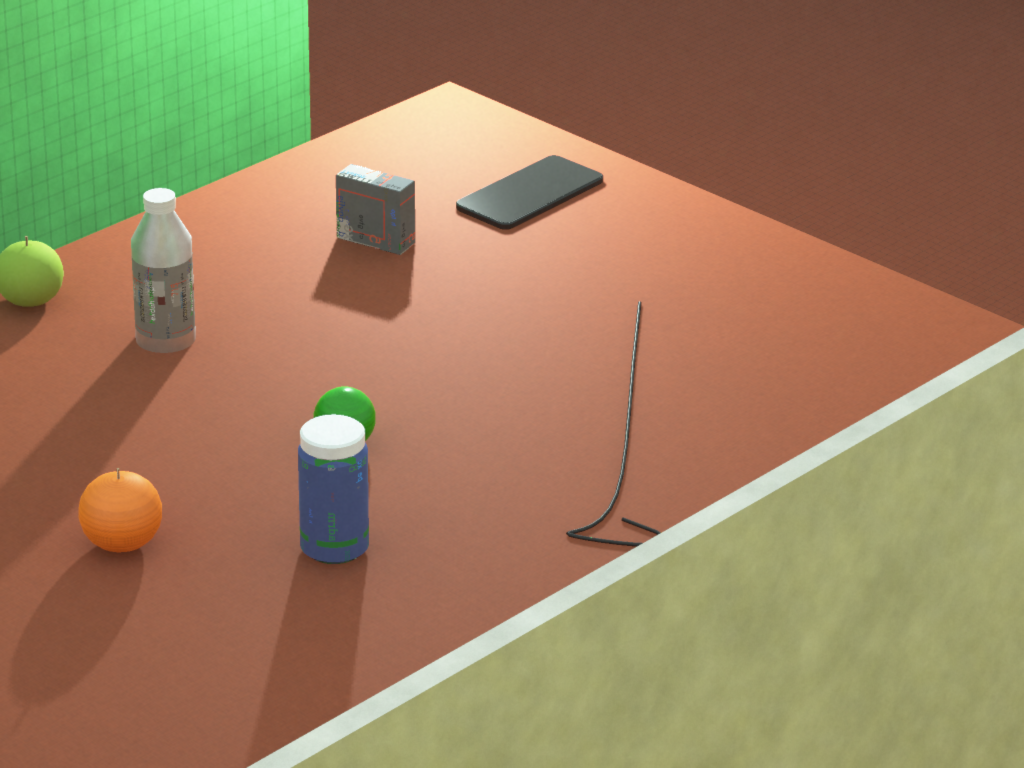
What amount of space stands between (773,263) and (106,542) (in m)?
0.839

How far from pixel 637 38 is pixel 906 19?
432mm

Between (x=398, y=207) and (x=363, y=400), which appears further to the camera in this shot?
(x=398, y=207)

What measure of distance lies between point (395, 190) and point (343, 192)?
64 millimetres

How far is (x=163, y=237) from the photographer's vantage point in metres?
3.415

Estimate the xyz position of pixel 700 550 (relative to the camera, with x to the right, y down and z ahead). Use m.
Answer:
(0.134, 0.119, 2.568)

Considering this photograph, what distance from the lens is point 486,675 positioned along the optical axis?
7.979 ft

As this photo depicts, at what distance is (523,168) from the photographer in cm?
380.2

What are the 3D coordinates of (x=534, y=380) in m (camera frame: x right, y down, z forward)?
(0.021, -0.003, 3.429)

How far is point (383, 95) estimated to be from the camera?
5.409 m

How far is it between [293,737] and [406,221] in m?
0.850

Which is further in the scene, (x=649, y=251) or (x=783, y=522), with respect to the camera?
(x=649, y=251)

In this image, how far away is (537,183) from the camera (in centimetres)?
377.1

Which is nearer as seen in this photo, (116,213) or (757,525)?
(757,525)

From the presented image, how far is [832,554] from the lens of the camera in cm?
269.9

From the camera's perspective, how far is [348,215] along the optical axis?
12.000ft

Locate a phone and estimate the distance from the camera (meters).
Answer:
[529, 192], 3.753 meters

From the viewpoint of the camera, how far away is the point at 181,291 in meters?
3.444
